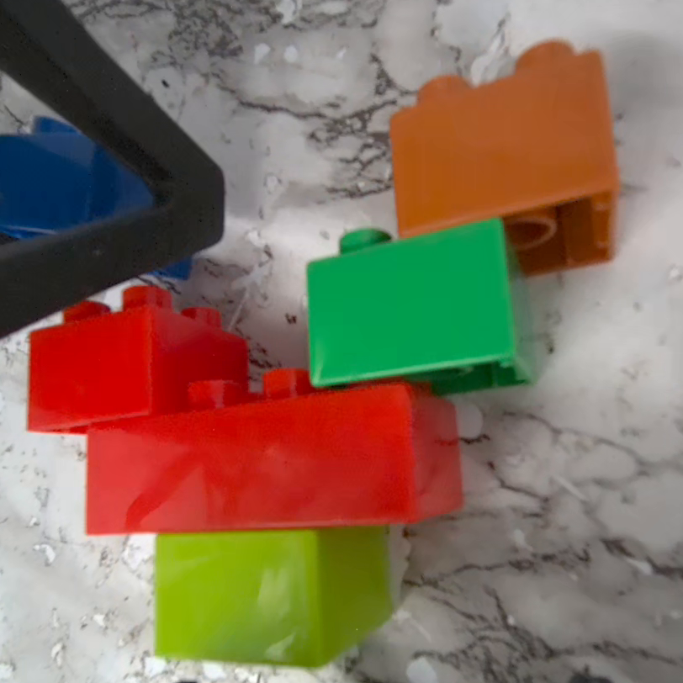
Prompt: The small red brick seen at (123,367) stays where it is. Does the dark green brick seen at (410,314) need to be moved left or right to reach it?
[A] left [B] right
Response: A

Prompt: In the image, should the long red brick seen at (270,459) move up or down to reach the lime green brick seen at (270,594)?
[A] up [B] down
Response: B

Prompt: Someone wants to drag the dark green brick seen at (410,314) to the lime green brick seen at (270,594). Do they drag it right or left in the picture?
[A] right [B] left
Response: B

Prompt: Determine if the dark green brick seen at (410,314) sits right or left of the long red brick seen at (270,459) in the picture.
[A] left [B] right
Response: B

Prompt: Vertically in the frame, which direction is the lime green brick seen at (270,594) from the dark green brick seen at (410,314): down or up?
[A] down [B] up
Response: A

